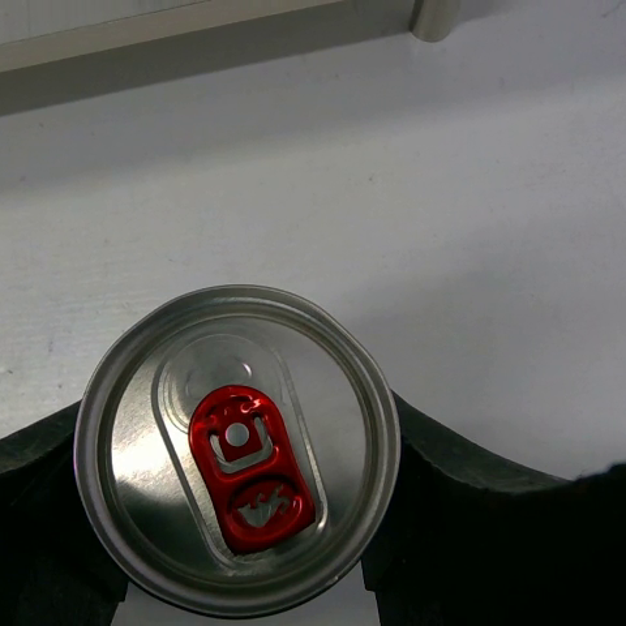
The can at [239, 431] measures 2.0 inches across.
